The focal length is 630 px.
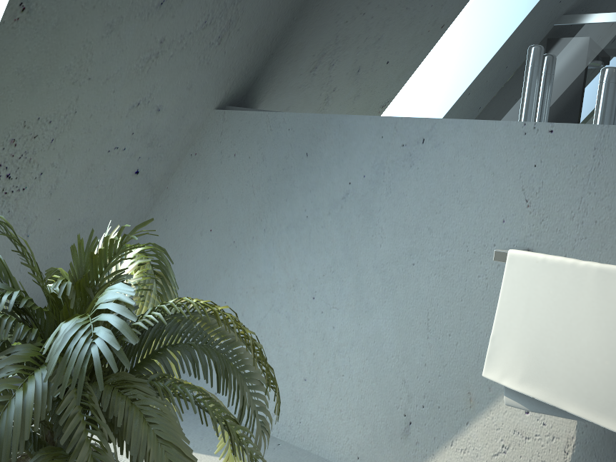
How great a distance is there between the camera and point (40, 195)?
2323 millimetres

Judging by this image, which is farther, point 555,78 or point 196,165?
point 196,165

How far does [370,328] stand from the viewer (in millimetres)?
2155

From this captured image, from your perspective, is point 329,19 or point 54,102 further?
point 329,19

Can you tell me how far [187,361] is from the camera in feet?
4.94

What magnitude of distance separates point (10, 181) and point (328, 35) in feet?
4.11

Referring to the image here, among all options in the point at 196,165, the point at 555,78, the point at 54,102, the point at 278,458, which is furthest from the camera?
the point at 196,165

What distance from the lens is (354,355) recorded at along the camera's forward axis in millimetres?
2194

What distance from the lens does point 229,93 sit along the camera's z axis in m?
2.55

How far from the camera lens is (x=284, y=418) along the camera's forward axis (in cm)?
239

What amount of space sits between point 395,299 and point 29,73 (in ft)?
4.41

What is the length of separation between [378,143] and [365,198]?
19 centimetres

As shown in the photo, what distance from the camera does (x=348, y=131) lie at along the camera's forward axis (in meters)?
2.19

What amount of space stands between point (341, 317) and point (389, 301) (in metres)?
0.20

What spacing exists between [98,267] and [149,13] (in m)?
1.01

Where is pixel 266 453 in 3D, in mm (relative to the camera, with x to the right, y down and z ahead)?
(-147, 800, 2271)

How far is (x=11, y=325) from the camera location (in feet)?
4.06

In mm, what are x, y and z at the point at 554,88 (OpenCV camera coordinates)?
(736, -428, 1898)

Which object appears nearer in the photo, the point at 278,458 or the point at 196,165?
the point at 278,458

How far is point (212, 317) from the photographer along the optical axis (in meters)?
1.50

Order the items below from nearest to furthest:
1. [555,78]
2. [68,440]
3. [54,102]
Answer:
1. [68,440]
2. [555,78]
3. [54,102]

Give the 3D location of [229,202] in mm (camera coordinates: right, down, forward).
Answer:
(-312, -114, 2525)

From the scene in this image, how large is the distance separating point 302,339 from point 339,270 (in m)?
0.31
